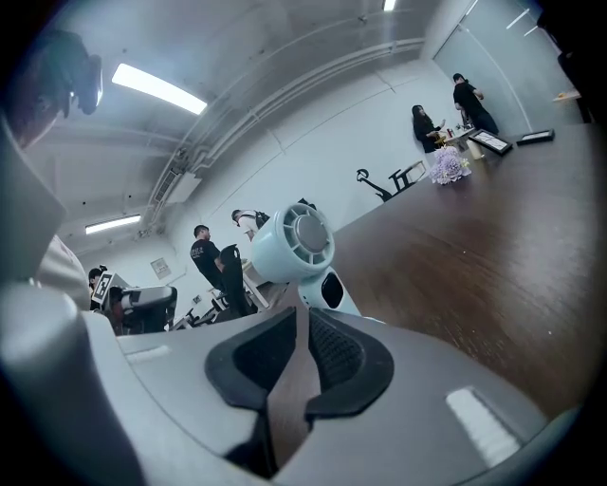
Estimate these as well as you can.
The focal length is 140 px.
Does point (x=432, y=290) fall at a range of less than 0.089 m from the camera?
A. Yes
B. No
B. No
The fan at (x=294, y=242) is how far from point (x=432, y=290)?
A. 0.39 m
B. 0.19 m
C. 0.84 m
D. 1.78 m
B. 0.19 m
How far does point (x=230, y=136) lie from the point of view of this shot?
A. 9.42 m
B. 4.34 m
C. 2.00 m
C. 2.00 m
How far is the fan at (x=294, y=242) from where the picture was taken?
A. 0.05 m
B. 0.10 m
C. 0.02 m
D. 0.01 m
B. 0.10 m
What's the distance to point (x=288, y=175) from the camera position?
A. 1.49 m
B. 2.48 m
B. 2.48 m
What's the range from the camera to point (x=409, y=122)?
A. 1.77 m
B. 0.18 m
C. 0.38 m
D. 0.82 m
A. 1.77 m
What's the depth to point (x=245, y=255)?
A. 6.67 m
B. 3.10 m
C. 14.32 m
B. 3.10 m
